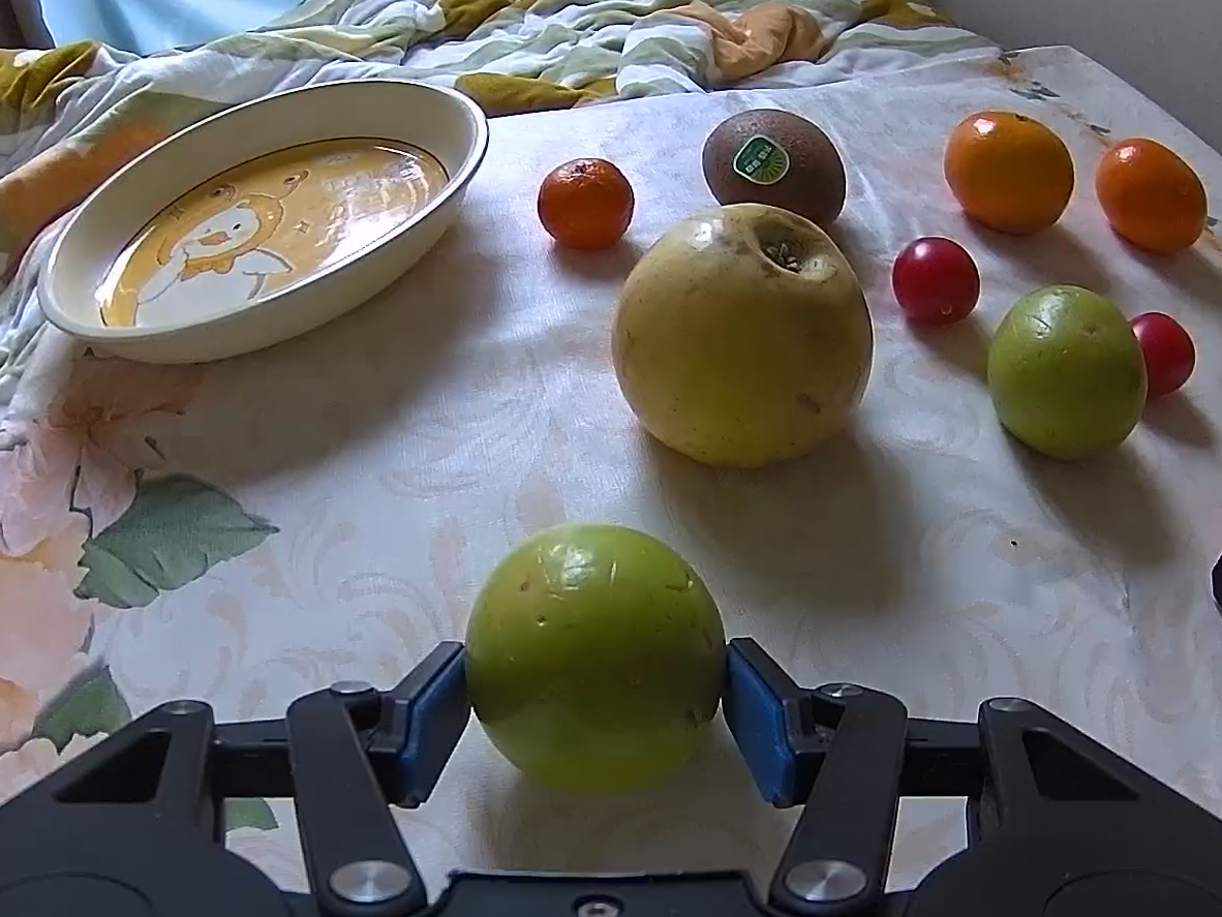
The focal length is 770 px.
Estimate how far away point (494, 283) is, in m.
0.263
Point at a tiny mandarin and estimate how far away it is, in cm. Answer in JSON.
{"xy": [583, 207], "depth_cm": 25.9}
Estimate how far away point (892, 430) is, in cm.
21.3
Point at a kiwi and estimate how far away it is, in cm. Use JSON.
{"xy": [766, 155], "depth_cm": 25.0}
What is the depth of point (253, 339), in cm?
22.6
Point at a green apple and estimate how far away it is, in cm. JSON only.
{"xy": [594, 640], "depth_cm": 12.0}
